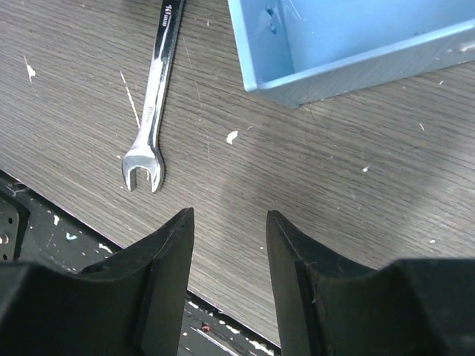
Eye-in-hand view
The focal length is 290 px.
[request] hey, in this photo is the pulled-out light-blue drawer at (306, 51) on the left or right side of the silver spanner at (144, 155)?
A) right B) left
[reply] A
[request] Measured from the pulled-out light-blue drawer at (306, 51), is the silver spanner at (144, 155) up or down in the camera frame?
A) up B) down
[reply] B
